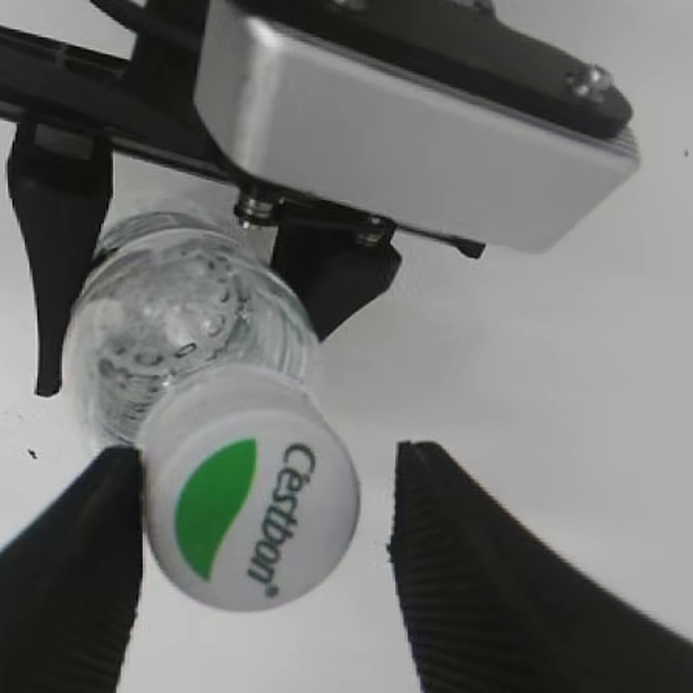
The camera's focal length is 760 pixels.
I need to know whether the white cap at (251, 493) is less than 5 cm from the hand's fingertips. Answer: Yes
